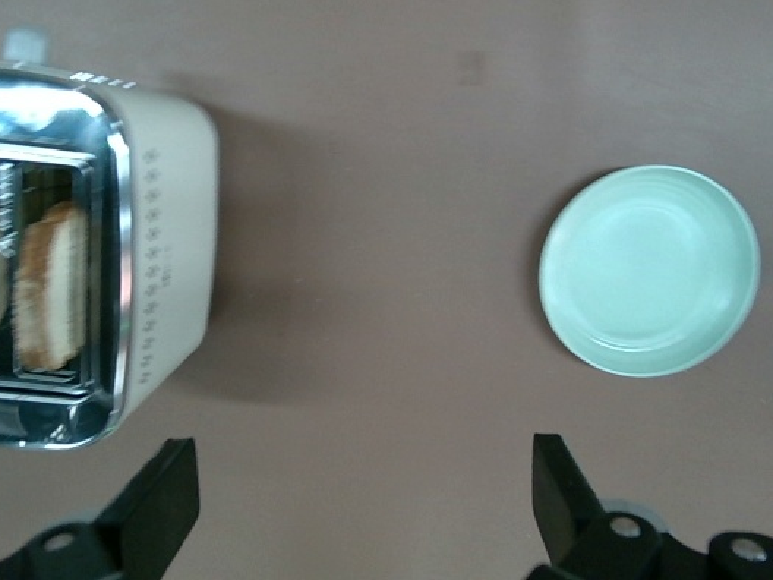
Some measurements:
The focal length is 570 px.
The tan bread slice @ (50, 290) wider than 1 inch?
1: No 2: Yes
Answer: 2: Yes
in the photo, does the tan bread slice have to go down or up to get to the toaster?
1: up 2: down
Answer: 1: up
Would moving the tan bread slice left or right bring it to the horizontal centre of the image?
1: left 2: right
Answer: 2: right
